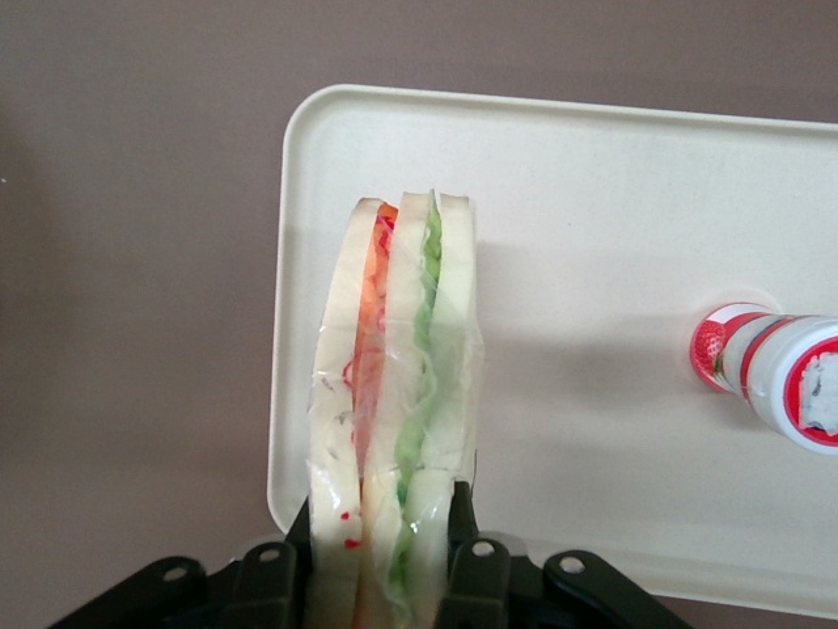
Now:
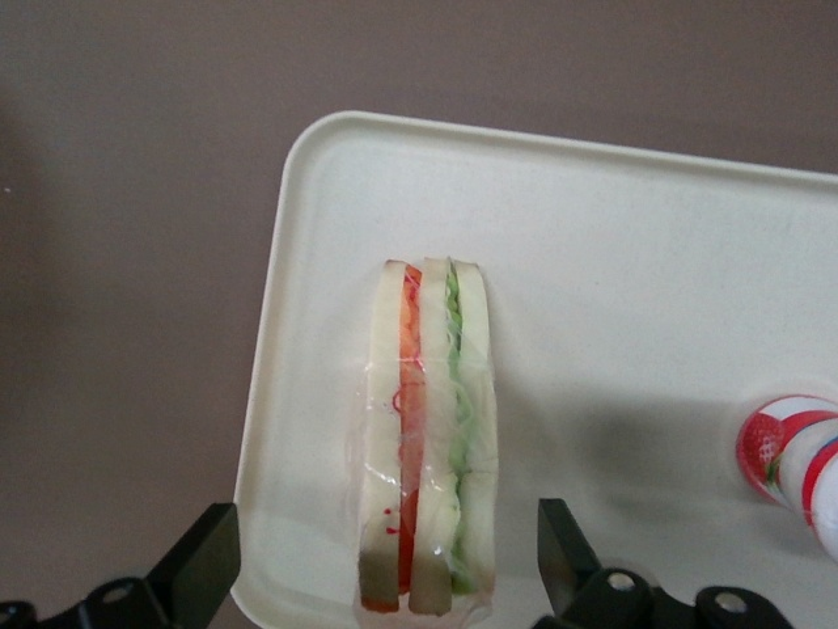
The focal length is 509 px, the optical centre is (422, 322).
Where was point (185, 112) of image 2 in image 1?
[178, 93]
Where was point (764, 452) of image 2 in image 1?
[711, 350]
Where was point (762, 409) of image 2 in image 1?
[709, 316]
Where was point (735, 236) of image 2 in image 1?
[680, 174]
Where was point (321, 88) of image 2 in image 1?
[308, 63]
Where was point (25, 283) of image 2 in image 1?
[39, 270]
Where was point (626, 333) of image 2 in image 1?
[596, 265]
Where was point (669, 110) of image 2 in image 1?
[621, 68]
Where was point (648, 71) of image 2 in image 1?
[601, 33]
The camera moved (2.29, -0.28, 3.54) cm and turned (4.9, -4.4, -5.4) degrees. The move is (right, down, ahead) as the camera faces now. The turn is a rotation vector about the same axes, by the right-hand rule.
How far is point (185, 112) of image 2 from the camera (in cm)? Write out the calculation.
Same point in image 1: (178, 93)
Lens distortion: small
Corrected for the turn = (178, 93) rotated by (-4.9, 4.4, 5.4) degrees = (251, 131)
Disparity in x = 251 - 185 = 66 px
Pixels from centre = 251 - 422 = -171 px
Depth = (focal length × move right - pixels from centre × move ahead) / disparity = (509 × 2.29 - (-171) × 3.54) / 66 = (1165.61 - (-605.34)) / 66 = 1770.95 / 66 = 26.8 cm
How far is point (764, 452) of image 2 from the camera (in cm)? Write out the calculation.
Same point in image 1: (711, 350)
Lens distortion: small
Corrected for the turn = (711, 350) rotated by (-4.9, 4.4, 5.4) degrees = (762, 427)
Disparity in y = 427 - 452 = -25 px
Pixels from centre = 427 - 322 = 105 px
Depth = (focal length × move down - pixels from centre × move ahead) / disparity = (509 × (-0.28) - 105 × 3.54) / (-25) = (-142.52 - 371.7) / (-25) = -514.22 / (-25) = 20.6 cm
